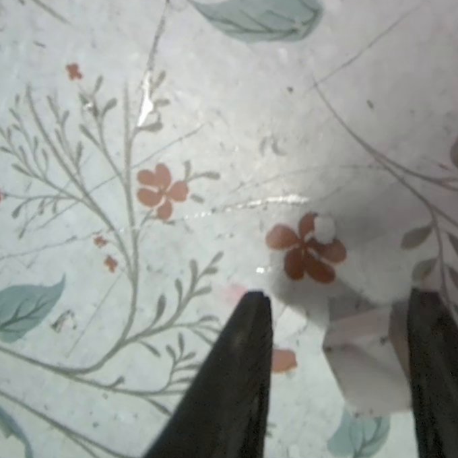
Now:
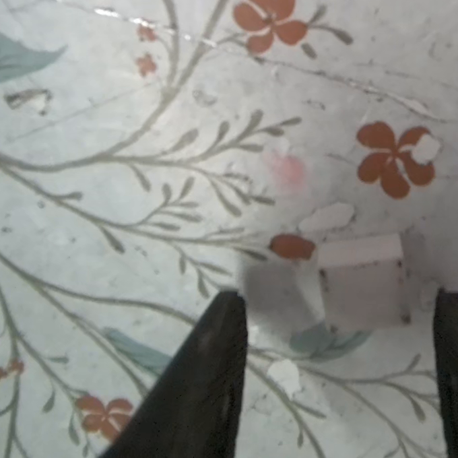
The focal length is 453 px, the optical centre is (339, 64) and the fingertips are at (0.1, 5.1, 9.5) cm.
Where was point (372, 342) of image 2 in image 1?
[395, 426]
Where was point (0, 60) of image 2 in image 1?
[38, 303]
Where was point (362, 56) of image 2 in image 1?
[233, 183]
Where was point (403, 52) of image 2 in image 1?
[258, 163]
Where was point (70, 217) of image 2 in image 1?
[125, 399]
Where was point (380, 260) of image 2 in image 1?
[354, 341]
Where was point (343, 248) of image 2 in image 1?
[315, 343]
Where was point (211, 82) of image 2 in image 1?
[152, 255]
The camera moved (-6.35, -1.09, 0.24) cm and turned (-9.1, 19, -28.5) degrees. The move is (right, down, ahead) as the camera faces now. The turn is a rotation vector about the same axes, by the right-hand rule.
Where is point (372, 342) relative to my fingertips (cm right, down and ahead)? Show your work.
Same point in image 1: (395, 426)
Lens distortion: small
Corrected for the turn = (395, 426) rotated by (9.1, -19, 28.5) degrees = (92, 292)
Disparity in x = 92 - 372 = -280 px
Pixels from centre = 92 - 339 = -247 px
Depth = (focal length * move right - pixels from centre * move ahead) / disparity = (453 * (-6.35) - (-247) * 0.24) / (-280) = (-2876.55 - (-59.28)) / (-280) = -2817.27 / (-280) = 10.1 cm
Right of the camera ~ 0.7 cm
Down from the camera ~ 5.8 cm
Offset = (right, down, depth) - fingertips = (0.7, 5.8, 10.1) - (0.1, 5.1, 9.5) = (0.6, 0.7, 0.6) cm
Between the fingers? yes
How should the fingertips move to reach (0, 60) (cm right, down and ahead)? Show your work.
Same point in image 1: (38, 303)
Lens distortion: small
Corrected for the turn = (38, 303) rotated by (9.1, -19, 28.5) degrees = (-324, 25)
Disparity in x = -324 - 0 = -324 px
Pixels from centre = -324 - 339 = -663 px
Depth = (focal length * move right - pixels from centre * move ahead) / disparity = (453 * (-6.35) - (-663) * 0.24) / (-324) = (-2876.55 - (-159.12)) / (-324) = -2717.43 / (-324) = 8.4 cm
Right of the camera = (x - centre x) * depth / focal length = (0 - 339) * 8.4 / 453 = -6.3 cm
Down from the camera = (y - centre y) * depth / focal length = (60 - 64) * 8.4 / 453 = -0.1 cm
Offset = (right, down, depth) - fingertips = (-6.3, -0.1, 8.4) - (0.1, 5.1, 9.5) = (-6.4, -5.2, -1.1) cm
Between the fingers? no
